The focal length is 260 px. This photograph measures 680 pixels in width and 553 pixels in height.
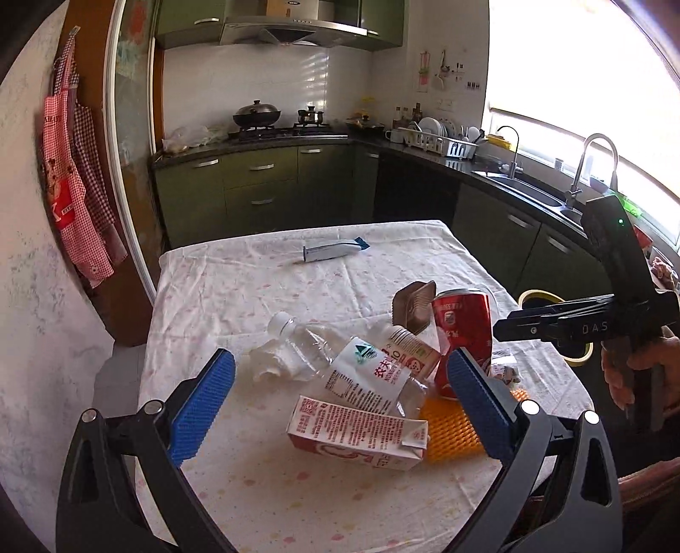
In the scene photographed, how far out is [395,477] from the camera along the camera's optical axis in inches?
7.39

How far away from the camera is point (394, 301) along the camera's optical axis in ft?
1.035

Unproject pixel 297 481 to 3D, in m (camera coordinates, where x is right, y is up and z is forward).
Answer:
(-0.036, -0.180, 0.182)

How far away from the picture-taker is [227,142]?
134.3 centimetres

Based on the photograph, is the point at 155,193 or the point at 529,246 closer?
the point at 529,246

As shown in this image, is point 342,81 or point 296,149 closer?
point 296,149

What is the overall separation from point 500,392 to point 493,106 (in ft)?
5.858

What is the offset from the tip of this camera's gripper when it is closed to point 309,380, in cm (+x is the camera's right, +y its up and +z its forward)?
(-3.0, -7.4, 13.9)

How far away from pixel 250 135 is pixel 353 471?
1763 millimetres

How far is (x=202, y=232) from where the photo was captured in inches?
55.74

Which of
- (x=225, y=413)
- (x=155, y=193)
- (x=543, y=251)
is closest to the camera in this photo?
(x=225, y=413)

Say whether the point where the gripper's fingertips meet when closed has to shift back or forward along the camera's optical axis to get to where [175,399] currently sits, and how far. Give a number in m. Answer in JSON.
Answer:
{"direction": "back", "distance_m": 0.060}

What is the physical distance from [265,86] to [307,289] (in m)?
1.853

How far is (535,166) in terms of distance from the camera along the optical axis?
1.008 metres

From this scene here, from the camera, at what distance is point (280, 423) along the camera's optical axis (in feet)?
0.752

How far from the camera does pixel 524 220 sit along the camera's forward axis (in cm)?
74.5

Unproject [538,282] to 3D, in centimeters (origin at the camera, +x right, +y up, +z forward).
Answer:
(73.4, -0.7, 74.7)

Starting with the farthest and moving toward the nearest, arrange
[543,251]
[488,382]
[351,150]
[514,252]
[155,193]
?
[351,150]
[155,193]
[514,252]
[543,251]
[488,382]

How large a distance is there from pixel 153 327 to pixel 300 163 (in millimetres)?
1406

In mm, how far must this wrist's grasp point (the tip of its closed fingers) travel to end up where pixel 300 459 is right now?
153

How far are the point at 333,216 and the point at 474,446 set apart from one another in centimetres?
173.3

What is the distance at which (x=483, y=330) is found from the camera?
8.75 inches

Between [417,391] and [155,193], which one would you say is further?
[155,193]

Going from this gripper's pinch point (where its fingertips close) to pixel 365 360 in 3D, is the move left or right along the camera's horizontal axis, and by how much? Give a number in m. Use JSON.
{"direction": "right", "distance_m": 0.026}

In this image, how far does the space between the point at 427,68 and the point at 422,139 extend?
0.701 metres

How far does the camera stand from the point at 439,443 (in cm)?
19.4

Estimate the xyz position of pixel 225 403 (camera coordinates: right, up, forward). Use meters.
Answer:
(-0.120, -0.130, 0.239)
